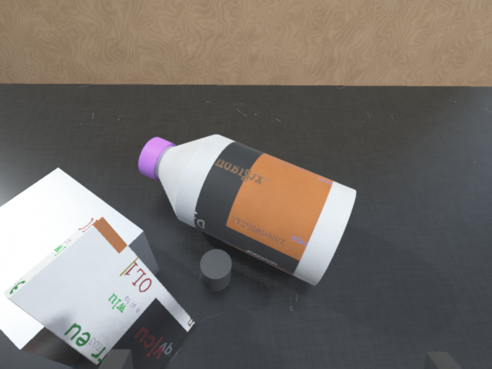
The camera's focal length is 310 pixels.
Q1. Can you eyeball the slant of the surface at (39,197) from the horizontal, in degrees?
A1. 0

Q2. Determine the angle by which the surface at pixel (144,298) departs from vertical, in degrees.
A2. 33

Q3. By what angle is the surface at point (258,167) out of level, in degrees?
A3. 5

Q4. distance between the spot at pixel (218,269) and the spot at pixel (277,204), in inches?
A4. 2.3

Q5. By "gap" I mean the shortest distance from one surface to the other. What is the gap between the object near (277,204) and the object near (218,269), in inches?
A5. 0.2

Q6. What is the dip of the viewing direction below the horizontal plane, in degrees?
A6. 53

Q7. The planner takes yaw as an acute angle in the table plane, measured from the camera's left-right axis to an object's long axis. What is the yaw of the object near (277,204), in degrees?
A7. 26

